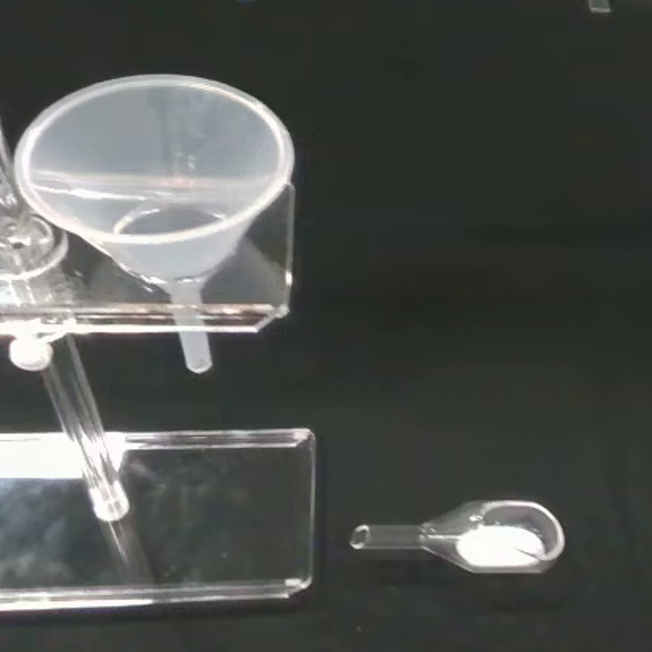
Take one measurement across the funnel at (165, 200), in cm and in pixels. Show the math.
Physical size ≈ 7.7 cm
Endpoints: (109, 256), (262, 104)
Apparent size = √((262 − 109)² + (256 − 104)²) = 216 px
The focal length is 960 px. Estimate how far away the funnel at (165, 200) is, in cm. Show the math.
Distance from the camera = focal length × physical size / apparent size = 960 × 7.7 / 216 = 34.2 cm
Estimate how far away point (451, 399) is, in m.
0.562
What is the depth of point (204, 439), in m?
0.528
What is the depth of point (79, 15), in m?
0.796
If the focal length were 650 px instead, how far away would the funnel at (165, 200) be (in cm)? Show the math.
Distance from the camera = focal length × physical size / apparent size = 650 × 7.7 / 216 = 23.2 cm
